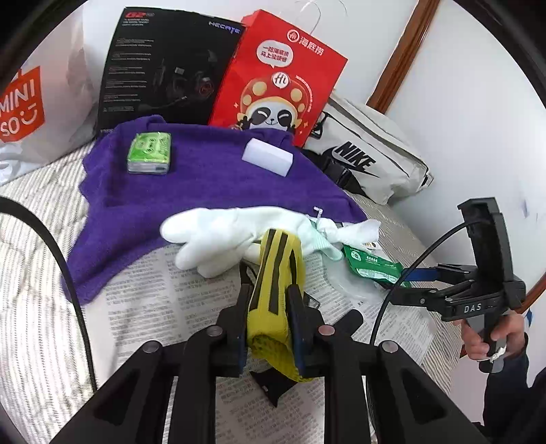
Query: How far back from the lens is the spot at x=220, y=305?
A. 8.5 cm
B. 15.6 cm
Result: B.
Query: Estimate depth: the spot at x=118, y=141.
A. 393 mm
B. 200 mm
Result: B.
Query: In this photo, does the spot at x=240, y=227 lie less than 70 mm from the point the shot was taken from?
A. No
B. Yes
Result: A.
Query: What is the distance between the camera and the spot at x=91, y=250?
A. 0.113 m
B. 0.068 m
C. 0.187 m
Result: A.
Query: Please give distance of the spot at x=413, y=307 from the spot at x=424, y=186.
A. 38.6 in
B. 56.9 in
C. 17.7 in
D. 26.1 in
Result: C.
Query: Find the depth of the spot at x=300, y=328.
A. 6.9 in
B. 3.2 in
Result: B.
